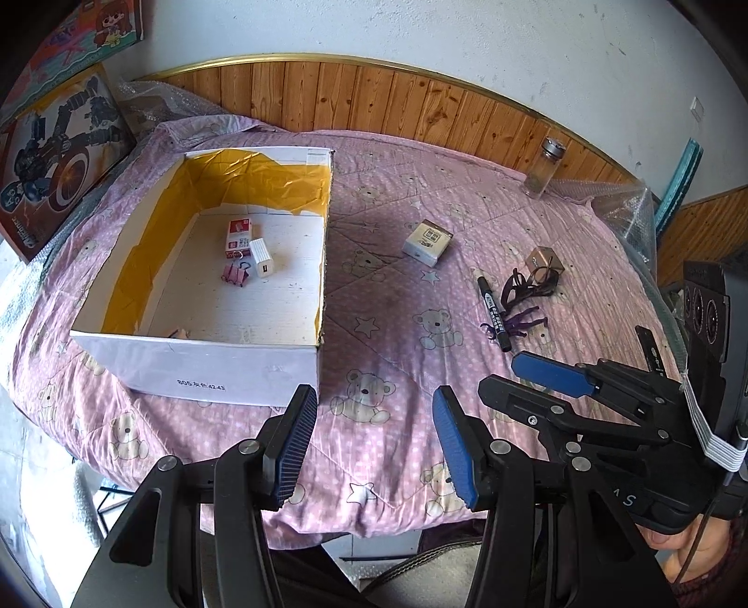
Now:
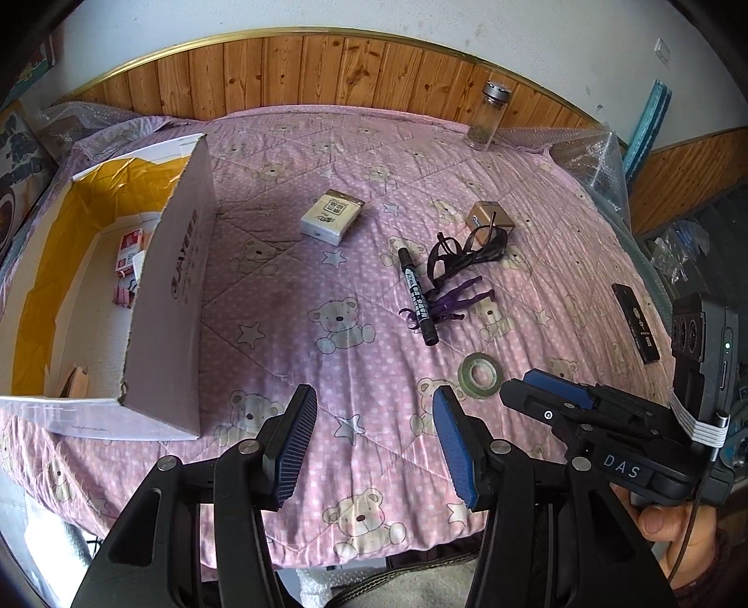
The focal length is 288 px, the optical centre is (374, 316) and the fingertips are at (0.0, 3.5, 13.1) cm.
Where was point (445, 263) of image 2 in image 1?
[516, 292]
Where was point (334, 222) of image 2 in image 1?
[433, 247]
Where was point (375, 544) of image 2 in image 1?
[458, 503]
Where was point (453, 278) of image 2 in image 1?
[517, 305]
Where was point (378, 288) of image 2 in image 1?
[464, 305]
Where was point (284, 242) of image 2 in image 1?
[389, 256]
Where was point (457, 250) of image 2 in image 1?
[522, 283]
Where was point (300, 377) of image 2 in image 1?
[408, 364]
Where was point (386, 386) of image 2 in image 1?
[471, 379]
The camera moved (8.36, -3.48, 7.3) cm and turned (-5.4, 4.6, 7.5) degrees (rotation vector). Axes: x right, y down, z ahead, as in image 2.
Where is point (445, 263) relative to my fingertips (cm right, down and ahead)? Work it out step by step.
In image 1: (516, 292)
Lens distortion: too large to triangulate
Estimated depth ≈ 30.1 cm
Right of the camera ≈ 7.8 cm
Down from the camera ≈ -5.8 cm
Offset = (right, down, depth) - fingertips = (7.8, -5.8, 30.1) - (0.0, 3.5, 13.1) = (7.8, -9.3, 17.0) cm
Would closing now pinch that exact spot? no
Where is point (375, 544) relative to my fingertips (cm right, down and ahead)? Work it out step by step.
In image 1: (458, 503)
Lens distortion: too large to triangulate
Estimated depth ≈ 18.0 cm
Right of the camera ≈ 0.1 cm
Down from the camera ≈ 18.4 cm
Offset = (right, down, depth) - fingertips = (0.1, 18.4, 18.0) - (0.0, 3.5, 13.1) = (0.1, 14.9, 4.9) cm
Would closing now pinch that exact spot? no
